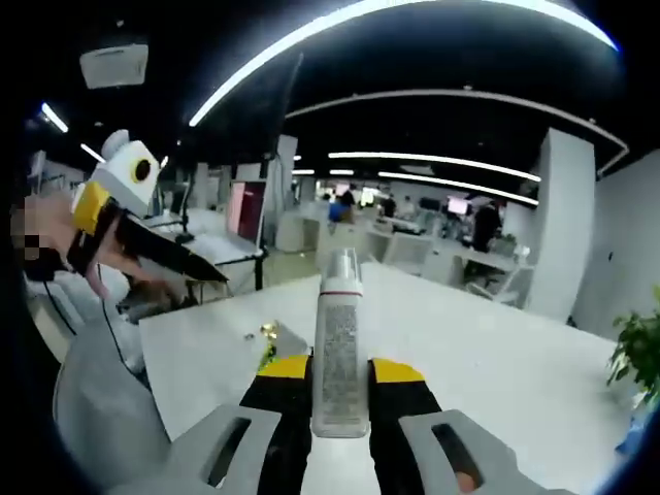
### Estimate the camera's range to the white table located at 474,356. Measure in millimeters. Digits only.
473

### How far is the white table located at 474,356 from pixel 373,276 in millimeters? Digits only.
638

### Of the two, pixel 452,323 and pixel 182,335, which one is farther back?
pixel 452,323

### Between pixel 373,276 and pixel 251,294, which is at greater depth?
pixel 373,276

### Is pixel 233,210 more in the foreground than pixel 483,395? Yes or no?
No

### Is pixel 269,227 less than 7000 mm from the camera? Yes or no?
Yes

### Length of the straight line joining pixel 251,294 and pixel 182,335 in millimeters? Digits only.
308

